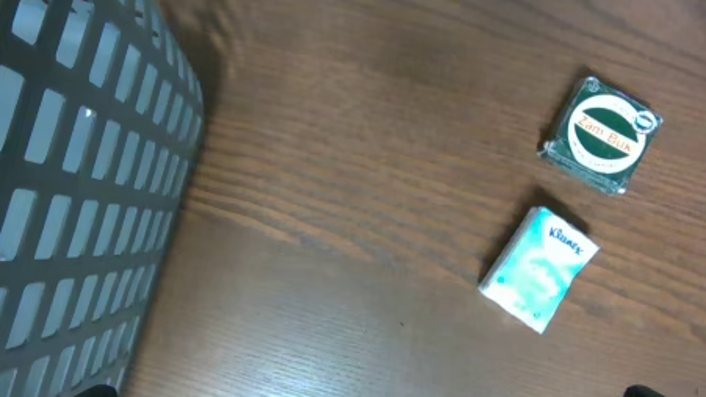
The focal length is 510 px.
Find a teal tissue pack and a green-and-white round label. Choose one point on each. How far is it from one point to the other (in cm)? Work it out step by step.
Teal tissue pack: at (550, 252), depth ≈ 34.8 cm
Green-and-white round label: at (608, 125), depth ≈ 35.8 cm
Offset across the image ≈ 10.0 cm
Depth offset = 35.8 - 34.8 = 1.0 cm
Straight-line distance = √(offset across the image² + depth offset²) = √(10.0² + 1.0²) = 10.0 cm
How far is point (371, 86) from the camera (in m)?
0.387
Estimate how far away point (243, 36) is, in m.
0.391
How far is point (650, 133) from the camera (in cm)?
35.8
